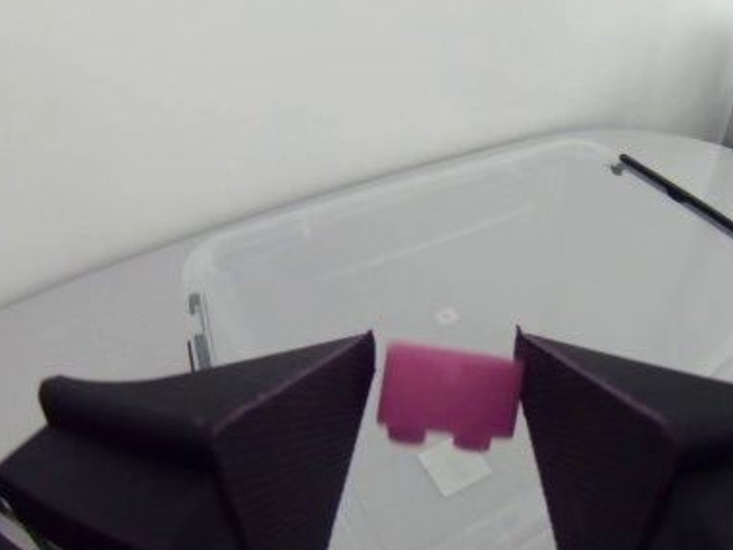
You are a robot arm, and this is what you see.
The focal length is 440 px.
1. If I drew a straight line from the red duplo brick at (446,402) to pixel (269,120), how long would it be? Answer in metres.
Approximately 0.479 m.
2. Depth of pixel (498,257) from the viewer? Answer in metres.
Approximately 0.300 m.
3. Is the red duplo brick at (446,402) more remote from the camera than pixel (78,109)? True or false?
False.
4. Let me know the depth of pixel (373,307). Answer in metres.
Approximately 0.279 m.
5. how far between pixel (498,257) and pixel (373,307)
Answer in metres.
Approximately 0.097 m.
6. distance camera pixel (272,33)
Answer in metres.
Approximately 0.437 m.
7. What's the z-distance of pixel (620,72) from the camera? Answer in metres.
Approximately 0.682 m.
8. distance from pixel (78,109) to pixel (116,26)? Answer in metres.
Approximately 0.100 m.
